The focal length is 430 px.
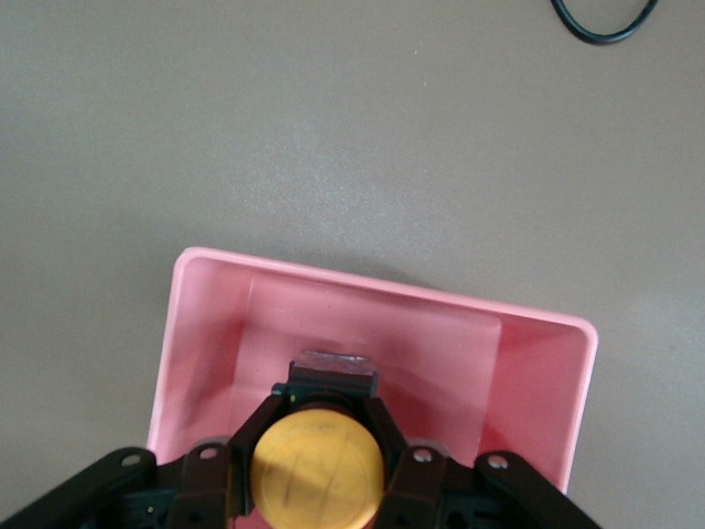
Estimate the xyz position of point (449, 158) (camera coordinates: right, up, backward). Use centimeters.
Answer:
(4.7, 5.4, -21.1)

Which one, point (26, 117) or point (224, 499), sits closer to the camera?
point (224, 499)

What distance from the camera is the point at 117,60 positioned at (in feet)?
0.698

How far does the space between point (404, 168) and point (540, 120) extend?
0.233 ft

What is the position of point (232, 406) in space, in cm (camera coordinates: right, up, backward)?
(-6.2, -7.1, -21.5)

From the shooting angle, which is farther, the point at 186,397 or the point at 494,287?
the point at 494,287

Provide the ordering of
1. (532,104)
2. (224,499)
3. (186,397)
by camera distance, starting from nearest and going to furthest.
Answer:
1. (224,499)
2. (186,397)
3. (532,104)

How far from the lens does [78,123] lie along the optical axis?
21.4 cm

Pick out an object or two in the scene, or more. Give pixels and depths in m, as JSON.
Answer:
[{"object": "orange-yellow-capped push-button", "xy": [317, 470], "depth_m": 0.120}]

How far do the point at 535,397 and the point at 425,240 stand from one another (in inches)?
3.40

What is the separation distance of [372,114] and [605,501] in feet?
0.752

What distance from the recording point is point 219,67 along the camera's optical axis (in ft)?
0.695

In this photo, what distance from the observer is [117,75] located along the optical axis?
0.699 ft

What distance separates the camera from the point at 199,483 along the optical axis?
9.7 cm

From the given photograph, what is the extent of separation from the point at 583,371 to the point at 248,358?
5.87 inches

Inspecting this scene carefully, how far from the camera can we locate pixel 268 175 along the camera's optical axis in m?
0.213

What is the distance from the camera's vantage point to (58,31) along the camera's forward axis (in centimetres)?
21.3

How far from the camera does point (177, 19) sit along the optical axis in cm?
21.2
